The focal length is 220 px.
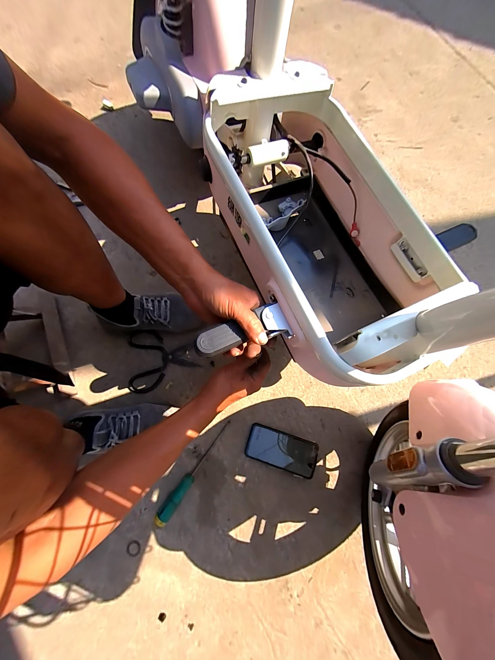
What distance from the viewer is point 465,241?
1.338 feet

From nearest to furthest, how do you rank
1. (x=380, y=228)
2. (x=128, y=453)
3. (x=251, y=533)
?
(x=128, y=453) → (x=380, y=228) → (x=251, y=533)

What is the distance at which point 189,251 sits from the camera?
0.294 metres

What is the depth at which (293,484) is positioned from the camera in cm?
53.2

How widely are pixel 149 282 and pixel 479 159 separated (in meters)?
1.109

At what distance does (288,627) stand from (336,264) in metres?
0.782

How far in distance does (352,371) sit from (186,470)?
47.4cm

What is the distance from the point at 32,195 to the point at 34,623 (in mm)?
815

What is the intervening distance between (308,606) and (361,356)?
602mm

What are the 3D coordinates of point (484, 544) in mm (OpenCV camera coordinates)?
(287, 260, 272)

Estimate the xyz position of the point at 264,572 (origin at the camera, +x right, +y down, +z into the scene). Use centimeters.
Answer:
(3.8, 53.1, 49.3)

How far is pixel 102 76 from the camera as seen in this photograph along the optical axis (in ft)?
2.504

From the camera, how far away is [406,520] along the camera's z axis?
1.355ft

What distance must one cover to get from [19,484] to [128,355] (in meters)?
0.448

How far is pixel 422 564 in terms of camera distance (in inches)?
14.25

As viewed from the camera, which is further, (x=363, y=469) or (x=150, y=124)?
(x=150, y=124)

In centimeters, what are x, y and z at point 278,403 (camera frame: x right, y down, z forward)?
(7.9, 18.6, 56.8)

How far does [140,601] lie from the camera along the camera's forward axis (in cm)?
48.6

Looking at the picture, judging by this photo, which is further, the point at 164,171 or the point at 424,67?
the point at 424,67

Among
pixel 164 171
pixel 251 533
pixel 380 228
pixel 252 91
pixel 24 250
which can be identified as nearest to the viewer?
pixel 24 250

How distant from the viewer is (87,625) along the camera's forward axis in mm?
474

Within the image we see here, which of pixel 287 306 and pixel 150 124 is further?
pixel 150 124

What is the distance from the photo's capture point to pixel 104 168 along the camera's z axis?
0.266m
